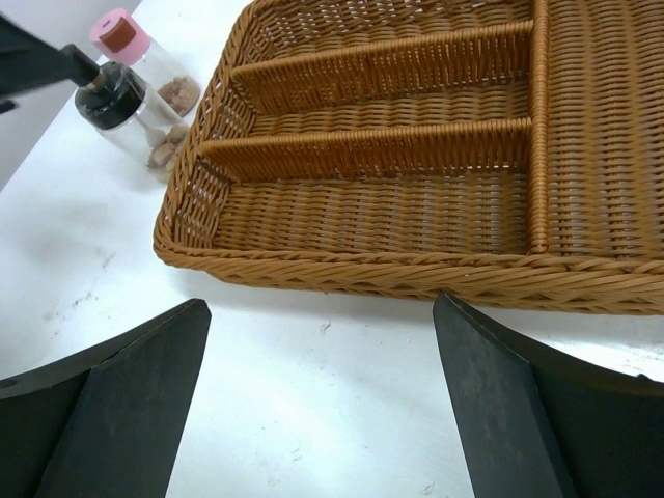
The side offset from the fingertips to the wicker tray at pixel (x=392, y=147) works out to 4.7 cm to the right.
Compared with the fingertips, the pink-lidded jar sits off to the side by 20.4 cm to the left.
